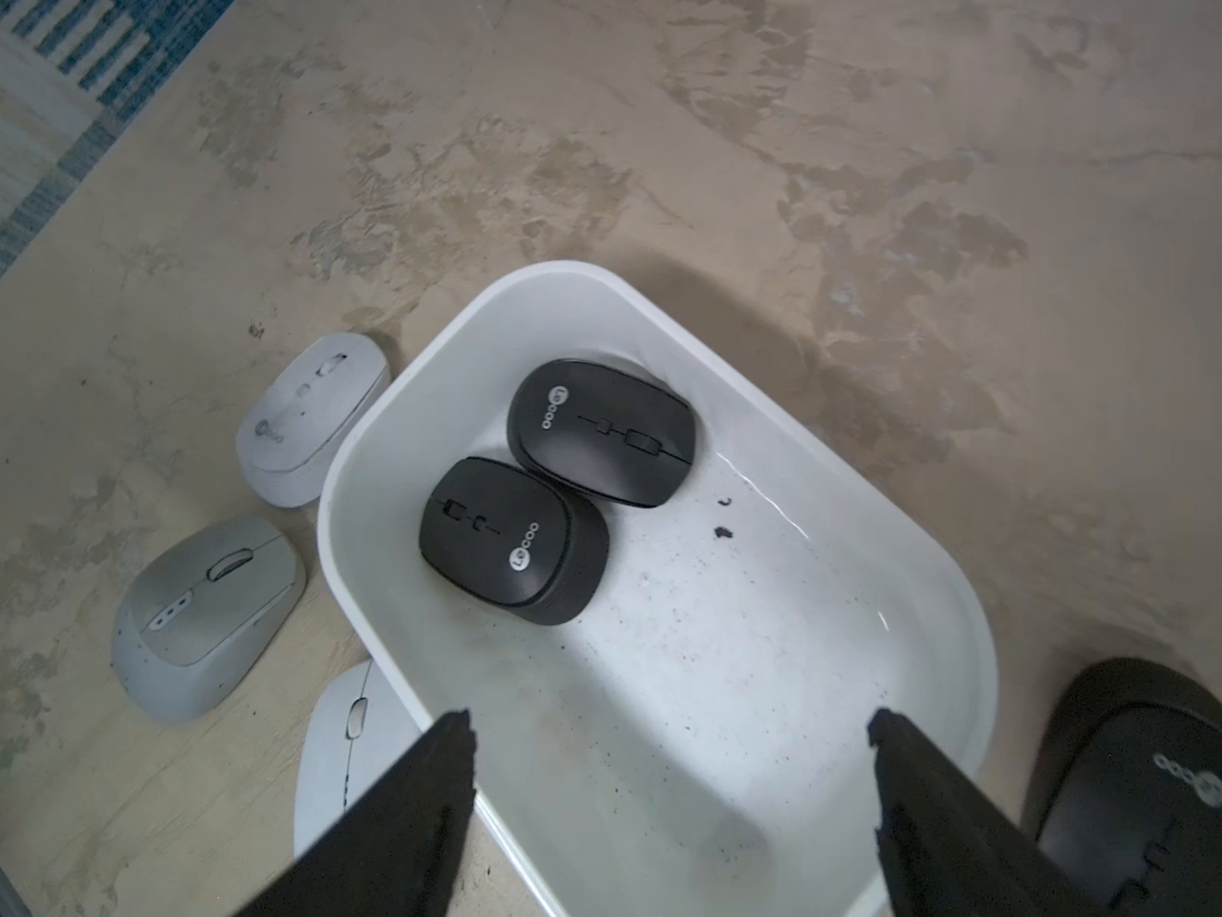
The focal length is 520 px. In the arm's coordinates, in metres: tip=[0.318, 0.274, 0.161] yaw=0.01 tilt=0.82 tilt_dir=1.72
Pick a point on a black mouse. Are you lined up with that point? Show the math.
Black mouse: pixel (601, 431)
Spot straight below the gripper: (722, 694)
Offset right in the picture ≈ -0.052 m
Offset up in the picture ≈ 0.108 m
Picture right, in the arm's axes = (cos(yaw), sin(yaw)) = (cos(0.01), sin(0.01)) = (1.000, 0.010)
Picture up, in the arm's axes = (-sin(yaw), cos(yaw)) = (-0.010, 1.000)
Move = offset right × picture right + offset up × picture up = -0.052 × (1.000, 0.010) + 0.108 × (-0.010, 1.000) = (-0.053, 0.107) m
Target = tip + move = (0.318, 0.274) + (-0.053, 0.107) = (0.265, 0.381) m
Distance to move = √((-0.053)² + 0.107²) = 0.119 m
Lined up (within 0.02 m)? 0.119 ≥ 0.02, so no
